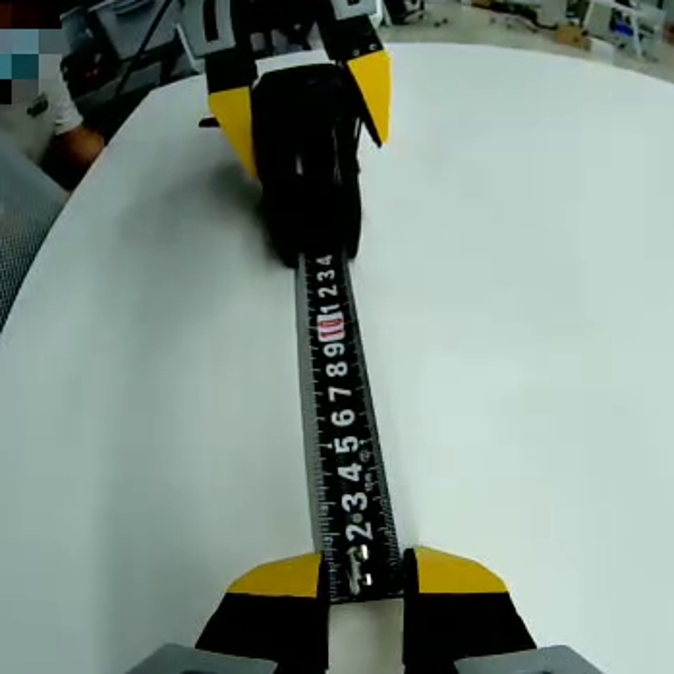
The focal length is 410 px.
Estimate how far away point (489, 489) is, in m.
0.136
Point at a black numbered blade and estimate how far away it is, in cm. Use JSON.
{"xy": [362, 553], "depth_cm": 11.5}
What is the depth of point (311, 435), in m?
0.149
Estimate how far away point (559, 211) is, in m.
0.218
